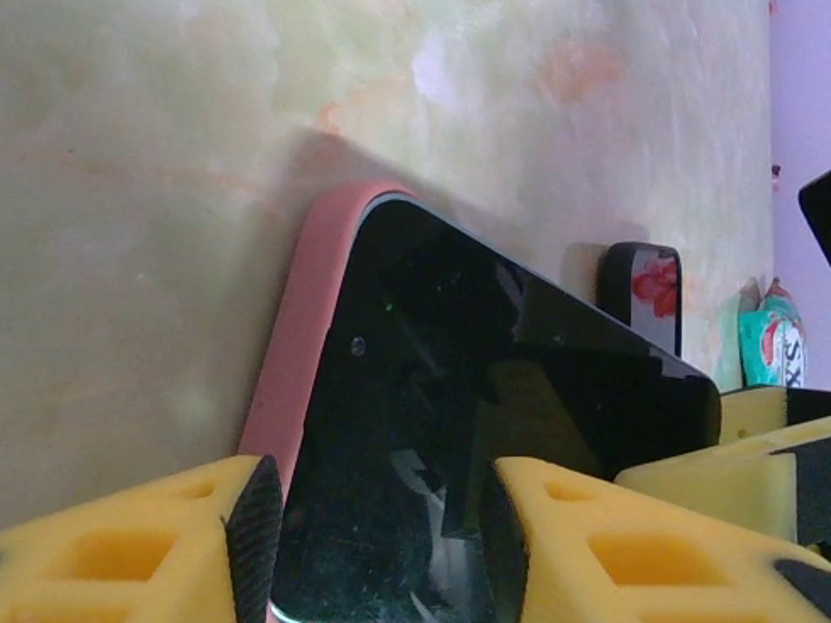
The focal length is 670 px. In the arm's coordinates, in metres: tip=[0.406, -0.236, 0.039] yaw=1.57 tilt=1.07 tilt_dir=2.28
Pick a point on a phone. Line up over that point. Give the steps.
Phone: at (475, 392)
Where the gripper would land: (318, 437)
Offset right in the picture ~ 0.040 m
Offset up in the picture ~ 0.004 m
Picture right, in the arm's axes = (cos(yaw), sin(yaw)) = (cos(1.57), sin(1.57)) = (0.001, 1.000)
Picture up, in the arm's axes = (-sin(yaw), cos(yaw)) = (-1.000, 0.001)
Move = offset right * picture right + offset up * picture up = 0.040 * (0.001, 1.000) + 0.004 * (-1.000, 0.001) = (-0.004, 0.040) m
New position = tip + move = (0.406, -0.236) + (-0.004, 0.040) = (0.402, -0.196) m
Length of the move = sqrt((-0.004)**2 + 0.040**2) = 0.040 m
Lined up before the move (within 0.02 m)? 0.040 >= 0.02, so no
